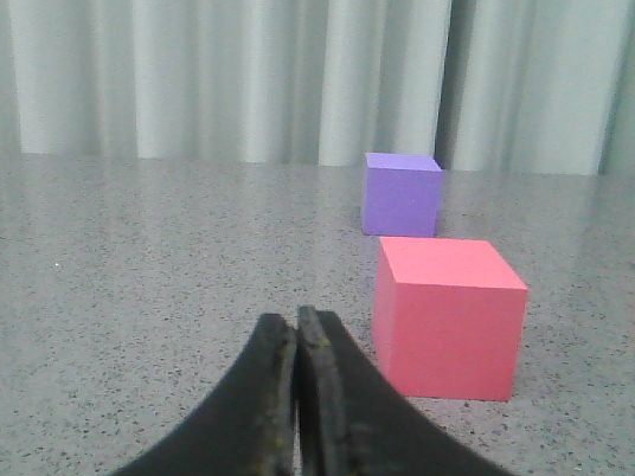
1. depth of pixel (235, 277)
A) 407 millimeters B) 892 millimeters C) 186 millimeters
A
2. depth of pixel (518, 233)
A) 526 millimeters B) 252 millimeters
A
3. depth of pixel (386, 57)
A) 2167 millimeters B) 1505 millimeters C) 726 millimeters D) 1045 millimeters
C
4. depth of pixel (366, 460)
A) 114 millimeters B) 68 millimeters
B
